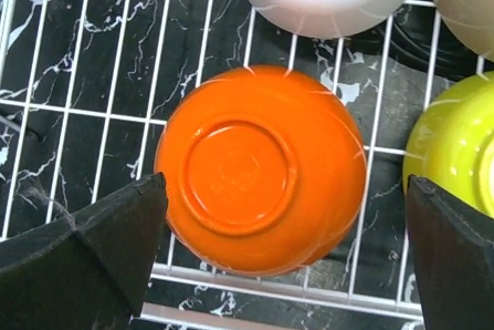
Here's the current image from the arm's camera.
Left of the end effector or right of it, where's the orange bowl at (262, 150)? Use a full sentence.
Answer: With respect to the fingers, the orange bowl at (262, 150) is located on the left.
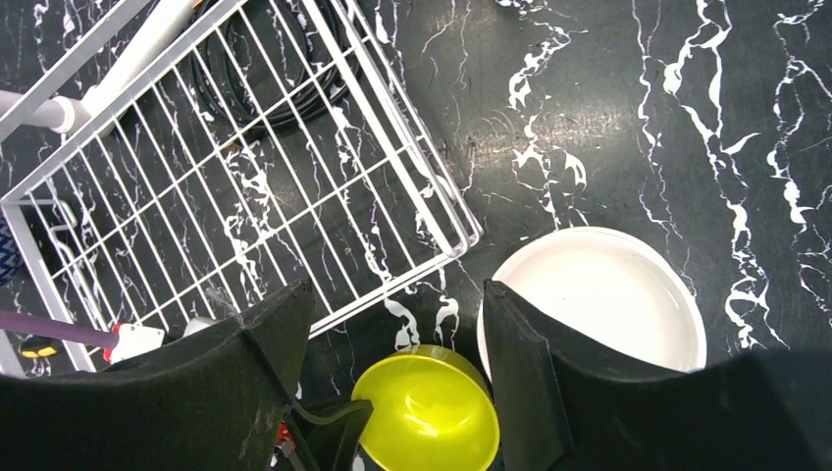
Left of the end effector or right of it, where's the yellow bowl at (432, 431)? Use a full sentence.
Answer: With respect to the fingers, the yellow bowl at (432, 431) is located on the right.
